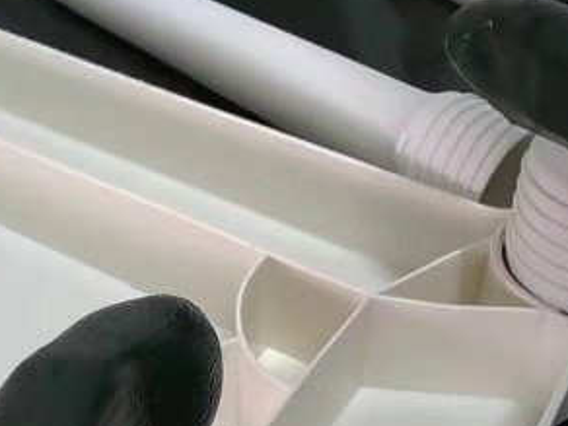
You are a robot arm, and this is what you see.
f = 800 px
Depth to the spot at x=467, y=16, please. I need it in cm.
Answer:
16.4 centimeters
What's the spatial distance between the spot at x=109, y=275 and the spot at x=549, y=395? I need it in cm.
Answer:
12.8 centimeters
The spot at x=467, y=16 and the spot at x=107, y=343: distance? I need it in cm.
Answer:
11.3 centimeters
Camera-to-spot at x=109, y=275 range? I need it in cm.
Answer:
23.9 centimeters
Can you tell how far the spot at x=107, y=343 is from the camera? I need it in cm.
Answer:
8.1 centimeters
